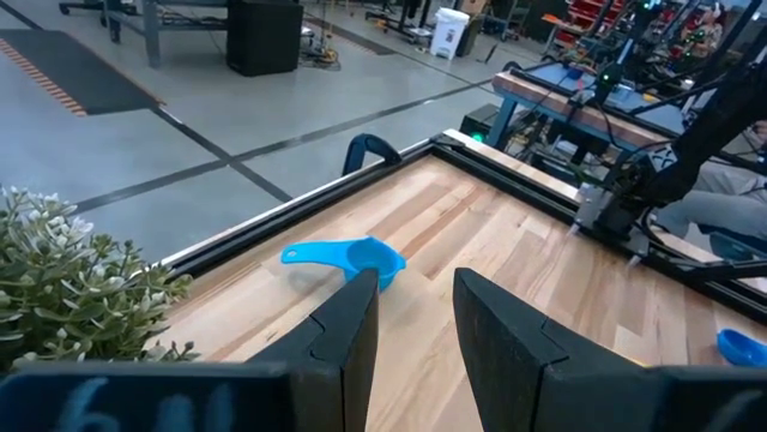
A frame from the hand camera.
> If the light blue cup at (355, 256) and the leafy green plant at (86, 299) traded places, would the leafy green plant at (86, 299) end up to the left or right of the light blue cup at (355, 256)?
Right
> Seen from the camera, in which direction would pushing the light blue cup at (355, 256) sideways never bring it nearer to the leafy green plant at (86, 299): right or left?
Right
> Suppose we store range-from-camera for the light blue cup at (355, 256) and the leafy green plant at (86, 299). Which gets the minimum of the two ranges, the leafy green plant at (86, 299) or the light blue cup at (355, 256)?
The leafy green plant
